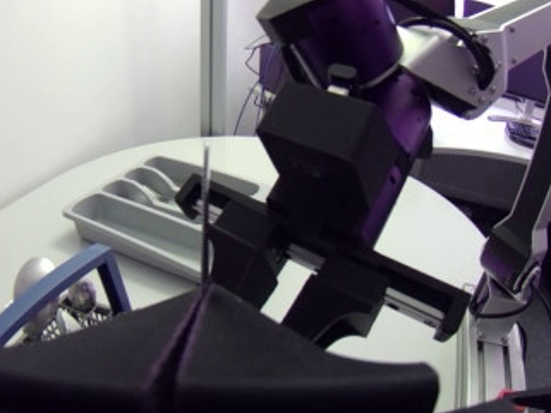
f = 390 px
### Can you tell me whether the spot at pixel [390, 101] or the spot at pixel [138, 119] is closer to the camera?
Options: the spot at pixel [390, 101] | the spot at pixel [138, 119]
the spot at pixel [390, 101]

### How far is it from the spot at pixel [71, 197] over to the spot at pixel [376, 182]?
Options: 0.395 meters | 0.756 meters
0.756 meters

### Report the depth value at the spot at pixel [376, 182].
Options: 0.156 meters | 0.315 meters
0.156 meters

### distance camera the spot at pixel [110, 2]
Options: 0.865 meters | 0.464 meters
0.865 meters

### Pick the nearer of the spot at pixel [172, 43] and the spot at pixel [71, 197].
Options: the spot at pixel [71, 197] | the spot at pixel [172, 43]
the spot at pixel [71, 197]

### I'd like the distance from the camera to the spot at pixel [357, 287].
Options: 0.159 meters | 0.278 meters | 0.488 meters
0.159 meters

